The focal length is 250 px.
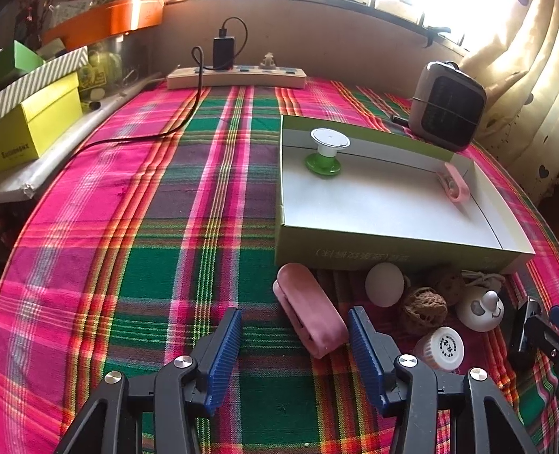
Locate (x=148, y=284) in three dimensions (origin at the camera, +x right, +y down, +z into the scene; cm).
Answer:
(-8.0, 3.3, 13.3)

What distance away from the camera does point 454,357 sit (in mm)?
97

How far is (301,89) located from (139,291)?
42.1cm

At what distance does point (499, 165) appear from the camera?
0.37 m

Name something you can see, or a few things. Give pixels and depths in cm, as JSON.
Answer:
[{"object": "pink case", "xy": [312, 314], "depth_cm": 10.8}, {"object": "white toy", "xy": [481, 308], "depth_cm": 11.8}, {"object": "green spool", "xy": [327, 152], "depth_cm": 20.3}, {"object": "pink clip", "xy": [454, 182], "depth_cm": 21.9}, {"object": "power strip", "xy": [237, 77], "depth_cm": 38.4}, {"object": "green-and-white box", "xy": [395, 253], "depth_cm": 13.3}]

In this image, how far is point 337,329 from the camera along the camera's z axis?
0.10m

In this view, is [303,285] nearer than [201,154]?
Yes

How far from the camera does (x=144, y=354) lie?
105 mm

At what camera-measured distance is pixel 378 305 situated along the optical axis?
0.13 meters

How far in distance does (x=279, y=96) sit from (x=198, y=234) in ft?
0.97

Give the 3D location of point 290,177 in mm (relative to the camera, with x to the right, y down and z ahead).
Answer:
(9, -41, 206)

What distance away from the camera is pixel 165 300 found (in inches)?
5.03

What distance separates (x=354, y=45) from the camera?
478mm

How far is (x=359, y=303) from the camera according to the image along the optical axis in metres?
0.14

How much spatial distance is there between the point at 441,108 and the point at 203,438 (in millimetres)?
435

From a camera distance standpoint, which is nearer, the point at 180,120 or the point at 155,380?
the point at 155,380

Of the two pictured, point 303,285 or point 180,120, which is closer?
point 303,285

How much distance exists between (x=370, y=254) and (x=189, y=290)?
10.5 cm
